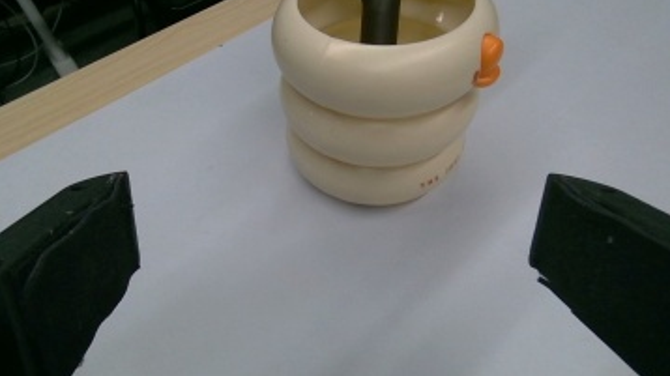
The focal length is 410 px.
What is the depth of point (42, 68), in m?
1.462
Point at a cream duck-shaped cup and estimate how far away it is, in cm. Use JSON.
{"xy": [380, 100], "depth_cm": 16.7}
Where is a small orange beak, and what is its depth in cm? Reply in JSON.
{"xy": [487, 73], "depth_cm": 17.0}
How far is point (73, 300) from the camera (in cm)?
7.0
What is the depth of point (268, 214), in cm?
23.3
